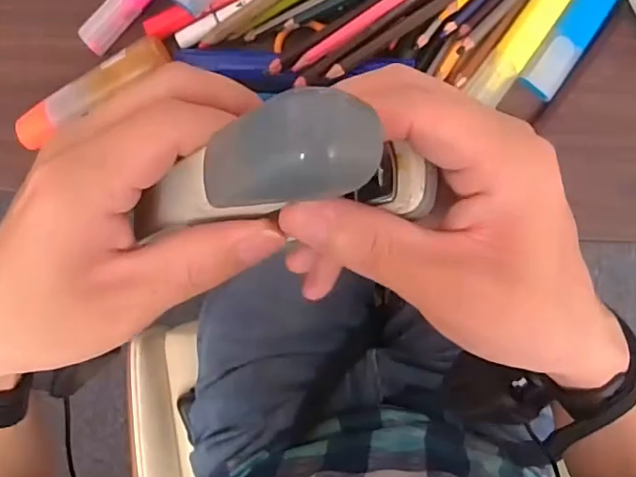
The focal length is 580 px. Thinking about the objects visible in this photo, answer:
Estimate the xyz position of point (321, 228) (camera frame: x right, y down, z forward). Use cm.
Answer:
(0.1, -0.3, 18.8)

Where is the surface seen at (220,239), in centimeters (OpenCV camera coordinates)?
(-3.3, 0.1, 19.2)

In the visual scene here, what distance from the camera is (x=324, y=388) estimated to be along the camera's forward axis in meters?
0.498

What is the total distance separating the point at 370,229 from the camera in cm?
18.5

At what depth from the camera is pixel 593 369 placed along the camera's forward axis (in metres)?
0.213

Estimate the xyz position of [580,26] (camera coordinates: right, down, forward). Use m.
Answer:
(0.159, -0.123, 0.305)

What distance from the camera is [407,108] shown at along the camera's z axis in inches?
7.01

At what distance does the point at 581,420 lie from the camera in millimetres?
233

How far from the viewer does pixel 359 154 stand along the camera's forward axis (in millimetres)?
165

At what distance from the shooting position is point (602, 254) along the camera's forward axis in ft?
3.478

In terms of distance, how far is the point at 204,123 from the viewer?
196 millimetres

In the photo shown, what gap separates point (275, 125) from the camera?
168 mm
